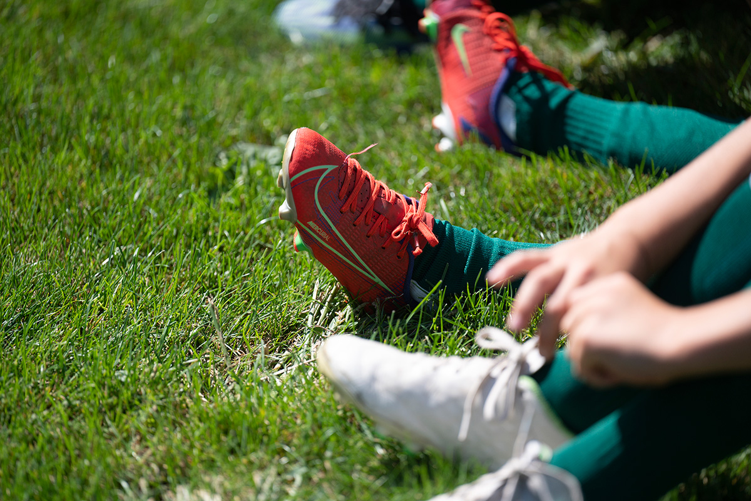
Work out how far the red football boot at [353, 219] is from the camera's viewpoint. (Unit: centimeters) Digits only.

77.3

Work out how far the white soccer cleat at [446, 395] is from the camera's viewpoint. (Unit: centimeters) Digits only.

64.8

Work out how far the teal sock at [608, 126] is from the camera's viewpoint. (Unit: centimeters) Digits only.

98.1

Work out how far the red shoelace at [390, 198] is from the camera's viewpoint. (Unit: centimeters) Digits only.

79.6

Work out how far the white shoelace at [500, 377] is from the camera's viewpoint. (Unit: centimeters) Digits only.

64.7

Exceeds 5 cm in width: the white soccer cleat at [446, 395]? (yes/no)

yes

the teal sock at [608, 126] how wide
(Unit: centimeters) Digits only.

7.8

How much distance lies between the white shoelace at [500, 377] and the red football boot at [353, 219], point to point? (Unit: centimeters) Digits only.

22.4

